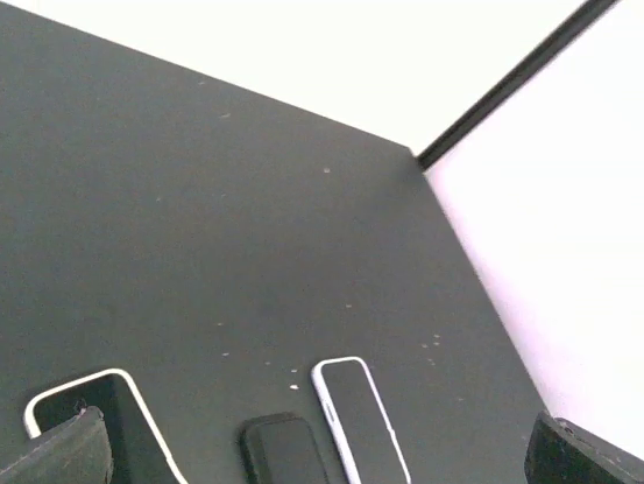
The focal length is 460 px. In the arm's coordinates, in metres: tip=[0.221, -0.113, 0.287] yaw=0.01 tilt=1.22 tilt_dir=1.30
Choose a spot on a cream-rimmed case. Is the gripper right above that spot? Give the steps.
Cream-rimmed case: pixel (140, 467)
Spot straight below the gripper: below the image
Error right in the image: about 0.044 m
Error up in the image: about 0.072 m
Image right, in the arm's axes = (cos(yaw), sin(yaw)) = (cos(0.01), sin(0.01)) = (1.000, 0.010)
Image up, in the arm's axes = (-sin(yaw), cos(yaw)) = (-0.010, 1.000)
Move = error right * image right + error up * image up = 0.044 * (1.000, 0.010) + 0.072 * (-0.010, 1.000) = (0.043, 0.072) m
Goal = tip + move = (0.221, -0.113) + (0.043, 0.072) = (0.264, -0.041) m
Distance to move = sqrt(0.043^2 + 0.072^2) = 0.084 m
Lined up (within 0.02 m)? 0.084 >= 0.02, so no
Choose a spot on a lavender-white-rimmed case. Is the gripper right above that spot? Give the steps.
Lavender-white-rimmed case: pixel (362, 432)
Spot straight below the gripper: below the image
Error right in the image: about 0.256 m
Error up in the image: about 0.145 m
Image right, in the arm's axes = (cos(yaw), sin(yaw)) = (cos(0.01), sin(0.01)) = (1.000, 0.010)
Image up, in the arm's axes = (-sin(yaw), cos(yaw)) = (-0.010, 1.000)
Move = error right * image right + error up * image up = 0.256 * (1.000, 0.010) + 0.145 * (-0.010, 1.000) = (0.255, 0.148) m
Goal = tip + move = (0.221, -0.113) + (0.255, 0.148) = (0.476, 0.035) m
Distance to move = sqrt(0.255^2 + 0.148^2) = 0.295 m
Lined up (within 0.02 m)? 0.295 >= 0.02, so no
